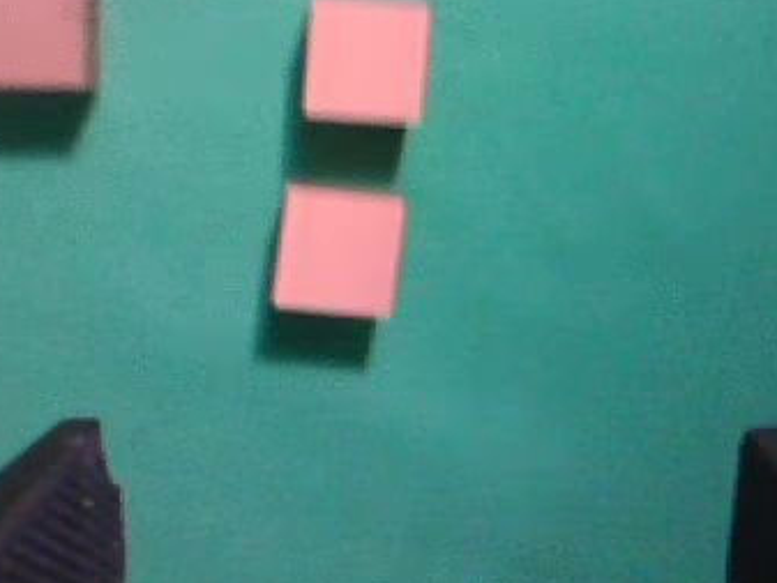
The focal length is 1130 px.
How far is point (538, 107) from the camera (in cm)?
31.7
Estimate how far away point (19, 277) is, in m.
0.297
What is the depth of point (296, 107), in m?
0.305
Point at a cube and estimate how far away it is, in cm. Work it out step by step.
Pixel: (342, 240)
Edge pixels: (333, 314), (346, 190)
Apparent span = √((346 - 333)² + (314 - 190)²) = 125 px
Actual span ≈ 3.1 cm
Distance from the camera = focal length × actual span / apparent span = 1130 × 3.1 / 125 = 28.0 cm
